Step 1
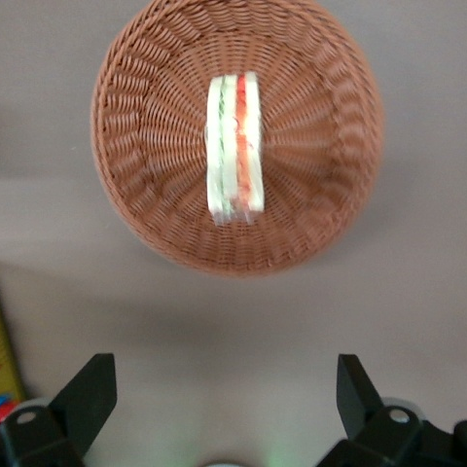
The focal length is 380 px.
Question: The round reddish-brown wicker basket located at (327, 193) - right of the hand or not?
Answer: Yes.

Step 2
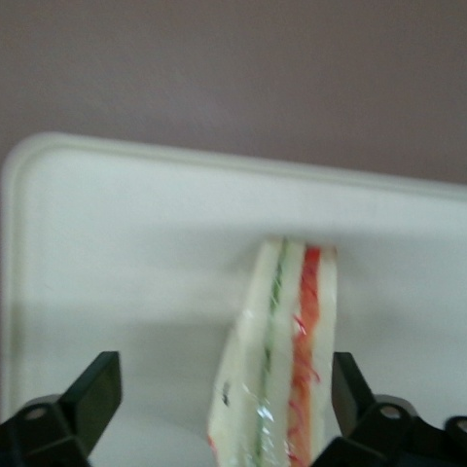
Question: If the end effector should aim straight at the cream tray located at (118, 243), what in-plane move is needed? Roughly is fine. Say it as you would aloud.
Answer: Left by eight centimetres / up by three centimetres.

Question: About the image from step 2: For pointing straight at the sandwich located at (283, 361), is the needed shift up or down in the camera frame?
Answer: Down.

